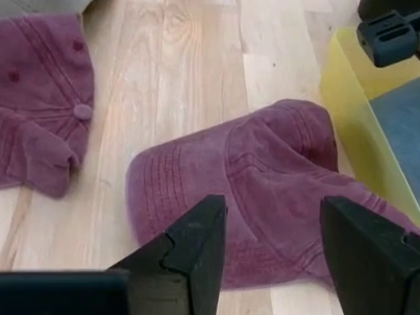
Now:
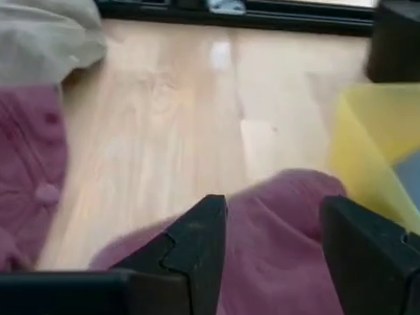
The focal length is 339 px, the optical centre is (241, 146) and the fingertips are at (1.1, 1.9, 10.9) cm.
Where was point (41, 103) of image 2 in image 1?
[69, 32]
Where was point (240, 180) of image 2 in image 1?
[243, 108]
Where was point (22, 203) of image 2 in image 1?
[63, 119]
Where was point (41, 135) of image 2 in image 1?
[70, 61]
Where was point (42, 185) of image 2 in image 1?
[77, 104]
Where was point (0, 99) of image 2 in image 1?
[34, 27]
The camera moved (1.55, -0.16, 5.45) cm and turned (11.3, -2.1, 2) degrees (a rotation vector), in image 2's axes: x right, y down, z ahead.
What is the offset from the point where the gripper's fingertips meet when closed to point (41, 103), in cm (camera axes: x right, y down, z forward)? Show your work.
In image 1: (69, 32)
Lens distortion: small
Corrected for the turn = (69, 32) rotated by (-11.3, 2.1, -2) degrees = (89, 109)
Disparity in x = 89 − 41 = 48 px
Pixels from centre = 89 − 241 = -152 px
Depth = (focal length × move right − pixels from centre × move ahead) / disparity = (339 × 1.55 − (-152) × 5.45) / 48 = (525.45 − (-828.4)) / 48 = 1353.85 / 48 = 28.2 cm
Right of the camera = (x − centre x) × depth / focal length = (41 − 241) × 28.2 / 339 = -16.6 cm
Down from the camera = (y − centre y) × depth / focal length = (103 − 146) × 28.2 / 339 = -3.6 cm
Offset = (right, down, depth) − fingertips = (-16.6, -3.6, 28.2) − (1.1, 1.9, 10.9) = (-17.7, -5.5, 17.3) cm
If I closed now, would that point be between the fingertips? no
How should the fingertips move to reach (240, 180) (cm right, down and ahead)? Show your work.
In image 1: (243, 108)
Lens distortion: small
Corrected for the turn = (243, 108) rotated by (-11.3, 2.1, -2) degrees = (255, 175)
Disparity in x = 255 − 240 = 15 px
Pixels from centre = 255 − 241 = 14 px
Depth = (focal length × move right − pixels from centre × move ahead) / disparity = (339 × 1.55 − 14 × 5.45) / 15 = (525.45 − 76.3) / 15 = 449.15 / 15 = 29.9 cm
Right of the camera = (x − centre x) × depth / focal length = (240 − 241) × 29.9 / 339 = -0.1 cm
Down from the camera = (y − centre y) × depth / focal length = (180 − 146) × 29.9 / 339 = 3.0 cm
Offset = (right, down, depth) − fingertips = (-0.1, 3.0, 29.9) − (1.1, 1.9, 10.9) = (-1.2, 1.1, 19.0) cm
If I closed now, would that point be between the fingertips? no
